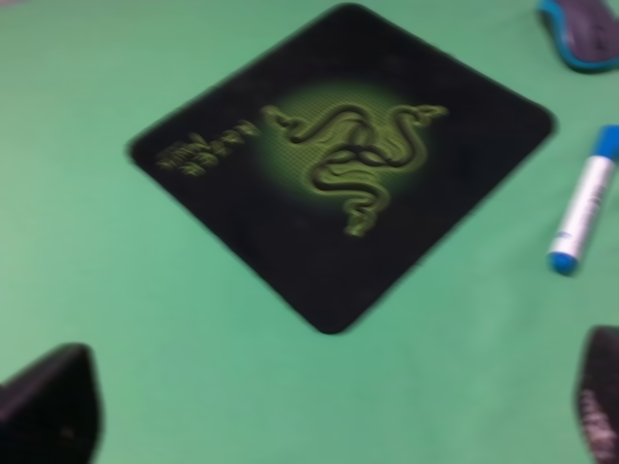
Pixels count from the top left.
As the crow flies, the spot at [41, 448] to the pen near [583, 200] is 413 mm.
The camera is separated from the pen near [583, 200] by 430 mm.
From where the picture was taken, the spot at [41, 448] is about 100 mm away.
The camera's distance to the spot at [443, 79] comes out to 520 mm.
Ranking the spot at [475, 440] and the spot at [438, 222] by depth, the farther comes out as the spot at [438, 222].
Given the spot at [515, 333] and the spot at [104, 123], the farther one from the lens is the spot at [104, 123].
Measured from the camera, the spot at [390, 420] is 357 mm away.
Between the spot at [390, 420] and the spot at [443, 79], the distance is 306 mm.
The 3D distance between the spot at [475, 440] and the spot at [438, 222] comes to 156 mm.
